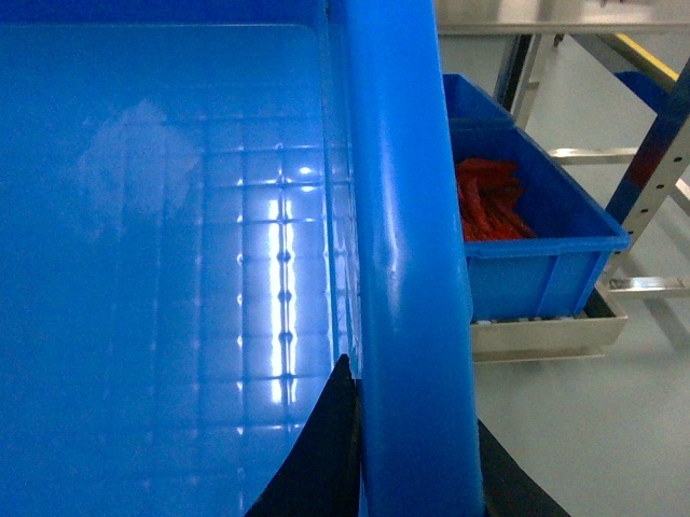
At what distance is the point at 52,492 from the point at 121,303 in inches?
3.57

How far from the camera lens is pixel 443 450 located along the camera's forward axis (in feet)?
0.206

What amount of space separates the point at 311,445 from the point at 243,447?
0.527 feet

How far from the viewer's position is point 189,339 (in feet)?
0.710

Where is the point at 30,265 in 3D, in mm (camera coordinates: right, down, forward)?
(-169, -1, 224)

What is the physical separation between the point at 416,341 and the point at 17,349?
23.6cm

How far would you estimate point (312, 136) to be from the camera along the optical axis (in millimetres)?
252

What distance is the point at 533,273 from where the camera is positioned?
2.412 ft

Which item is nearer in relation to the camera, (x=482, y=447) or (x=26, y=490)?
(x=482, y=447)

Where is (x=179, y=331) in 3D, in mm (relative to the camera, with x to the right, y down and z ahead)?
(-88, 33, 216)

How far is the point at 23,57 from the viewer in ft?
0.834

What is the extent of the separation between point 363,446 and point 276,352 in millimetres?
153

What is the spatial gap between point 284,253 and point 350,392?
0.159 meters

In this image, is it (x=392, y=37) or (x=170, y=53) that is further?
(x=170, y=53)

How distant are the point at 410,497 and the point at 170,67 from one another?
272mm

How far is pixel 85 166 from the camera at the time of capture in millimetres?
237

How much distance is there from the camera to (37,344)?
0.712 ft

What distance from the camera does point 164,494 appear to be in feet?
0.661

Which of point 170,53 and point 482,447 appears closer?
point 482,447

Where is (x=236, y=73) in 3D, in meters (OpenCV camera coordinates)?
(-0.070, -0.115, 0.256)

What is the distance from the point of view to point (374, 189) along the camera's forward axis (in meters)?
0.073
